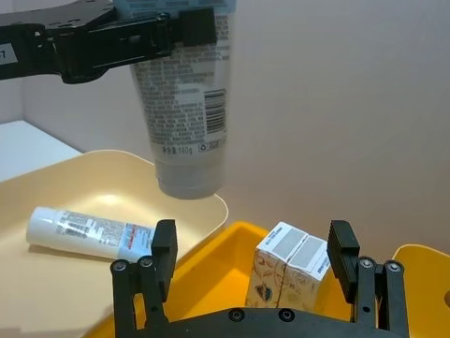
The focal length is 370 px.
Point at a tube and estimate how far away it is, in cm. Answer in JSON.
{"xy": [64, 230], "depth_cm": 44.5}
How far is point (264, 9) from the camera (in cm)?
42.4
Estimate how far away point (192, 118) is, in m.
0.21
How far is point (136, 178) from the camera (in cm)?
57.1
